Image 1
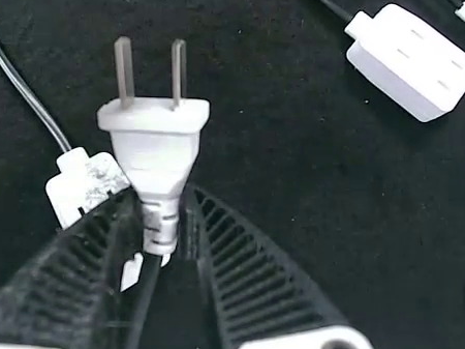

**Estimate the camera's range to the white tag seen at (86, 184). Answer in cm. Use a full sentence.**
The picture puts the white tag seen at (86, 184) at a depth of 17.5 centimetres.

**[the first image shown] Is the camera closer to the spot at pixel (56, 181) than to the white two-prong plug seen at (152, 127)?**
No

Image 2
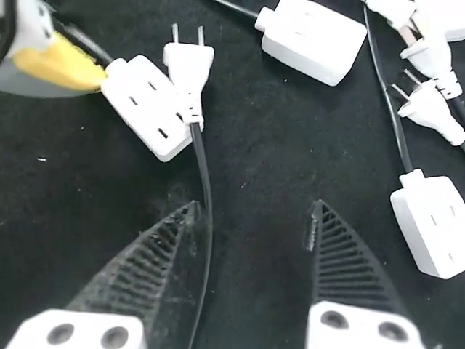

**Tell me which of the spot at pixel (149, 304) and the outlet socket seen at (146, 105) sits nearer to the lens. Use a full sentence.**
Comparing the spot at pixel (149, 304) and the outlet socket seen at (146, 105), the smaller distance from the camera belongs to the spot at pixel (149, 304).

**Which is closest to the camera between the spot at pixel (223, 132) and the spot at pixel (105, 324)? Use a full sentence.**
Looking at the spot at pixel (223, 132) and the spot at pixel (105, 324), what sits nearer the lens is the spot at pixel (105, 324).

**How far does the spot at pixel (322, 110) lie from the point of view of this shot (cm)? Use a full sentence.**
The estimated depth of the spot at pixel (322, 110) from the camera is 19.1 centimetres.

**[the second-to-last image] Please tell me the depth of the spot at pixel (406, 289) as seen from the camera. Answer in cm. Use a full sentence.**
The distance between the lens and the spot at pixel (406, 289) is 21.8 centimetres.

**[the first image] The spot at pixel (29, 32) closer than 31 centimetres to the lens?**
Yes

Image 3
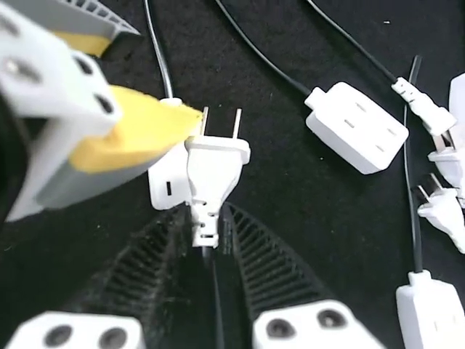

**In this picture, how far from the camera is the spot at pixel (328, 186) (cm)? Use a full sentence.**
In this image, the depth of the spot at pixel (328, 186) is roughly 19.5 centimetres.

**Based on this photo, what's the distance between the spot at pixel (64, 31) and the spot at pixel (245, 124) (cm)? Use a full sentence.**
Measured point to point, the spot at pixel (64, 31) and the spot at pixel (245, 124) are 10.7 centimetres apart.

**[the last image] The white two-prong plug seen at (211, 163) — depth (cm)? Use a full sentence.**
The z-distance from the camera to the white two-prong plug seen at (211, 163) is 12.3 centimetres.

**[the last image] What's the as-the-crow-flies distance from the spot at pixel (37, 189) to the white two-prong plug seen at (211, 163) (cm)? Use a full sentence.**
The white two-prong plug seen at (211, 163) lies at a distance from the spot at pixel (37, 189) of about 6.7 centimetres.

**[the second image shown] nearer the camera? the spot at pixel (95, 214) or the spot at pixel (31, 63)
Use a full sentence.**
For the spot at pixel (95, 214) versus the spot at pixel (31, 63), closer to the camera is the spot at pixel (31, 63).

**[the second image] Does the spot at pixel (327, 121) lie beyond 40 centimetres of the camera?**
No

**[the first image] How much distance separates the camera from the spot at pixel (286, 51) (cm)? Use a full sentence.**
Seen from the camera, the spot at pixel (286, 51) lies at a depth of 21.5 centimetres.

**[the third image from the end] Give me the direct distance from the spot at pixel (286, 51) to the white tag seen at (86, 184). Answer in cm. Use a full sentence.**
Taking depth into account, the spot at pixel (286, 51) and the white tag seen at (86, 184) are 10.8 centimetres apart.

